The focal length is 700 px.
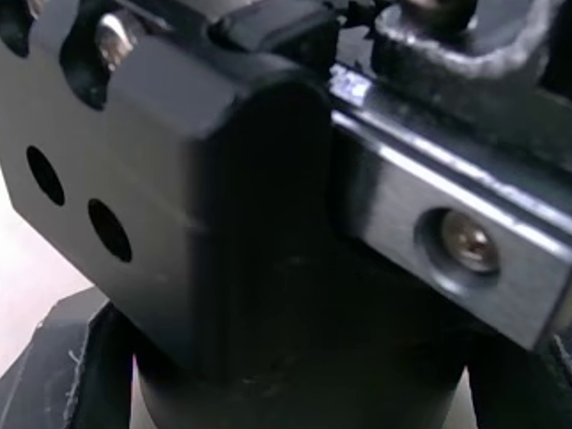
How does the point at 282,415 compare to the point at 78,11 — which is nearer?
the point at 78,11

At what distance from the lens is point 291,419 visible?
7.8 cm

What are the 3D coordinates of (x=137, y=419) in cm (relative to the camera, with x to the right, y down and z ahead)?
(-2.1, 2.8, 9.2)

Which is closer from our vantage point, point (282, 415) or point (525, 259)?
point (525, 259)

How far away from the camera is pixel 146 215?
6.1 cm

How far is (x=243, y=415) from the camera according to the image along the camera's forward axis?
0.259ft

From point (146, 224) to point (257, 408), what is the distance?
0.029m

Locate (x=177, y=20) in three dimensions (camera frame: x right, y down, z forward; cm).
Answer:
(-0.9, -1.7, 5.9)

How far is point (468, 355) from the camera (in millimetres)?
84

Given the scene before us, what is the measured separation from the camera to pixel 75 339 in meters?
0.068

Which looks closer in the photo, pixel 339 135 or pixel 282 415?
pixel 339 135

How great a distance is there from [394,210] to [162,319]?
0.082 feet

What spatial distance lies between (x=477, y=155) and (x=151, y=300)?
0.032 m

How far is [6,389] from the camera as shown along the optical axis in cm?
6.4

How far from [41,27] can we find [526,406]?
0.062 meters

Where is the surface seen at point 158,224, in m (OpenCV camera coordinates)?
(-0.011, 0.001, 0.060)

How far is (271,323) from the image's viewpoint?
0.065 metres

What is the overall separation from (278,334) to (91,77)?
0.029 meters

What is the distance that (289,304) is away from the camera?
0.064 metres

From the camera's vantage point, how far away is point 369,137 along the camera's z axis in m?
0.055

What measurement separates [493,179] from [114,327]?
0.137 ft
